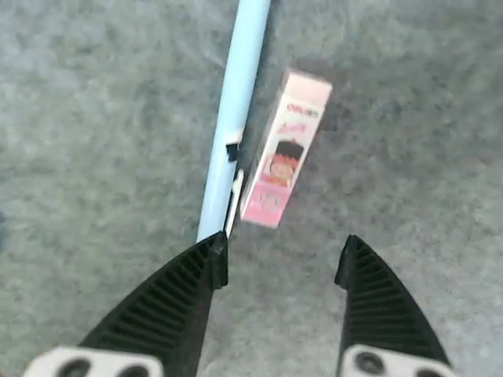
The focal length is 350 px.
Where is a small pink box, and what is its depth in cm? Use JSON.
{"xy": [283, 161], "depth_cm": 13.4}
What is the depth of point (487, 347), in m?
0.194
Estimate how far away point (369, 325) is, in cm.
8.8
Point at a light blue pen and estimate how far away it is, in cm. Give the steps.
Location: (236, 118)
Edge pixels: (217, 117), (245, 123)
Size in the image = sqrt((245 - 217)^2 + (123 - 117)^2) = 29 px
Real size: about 1.1 cm
Depth = focal length * real size / size in the image = 350 * 1.1 / 29 = 13.3 cm
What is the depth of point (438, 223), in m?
0.162
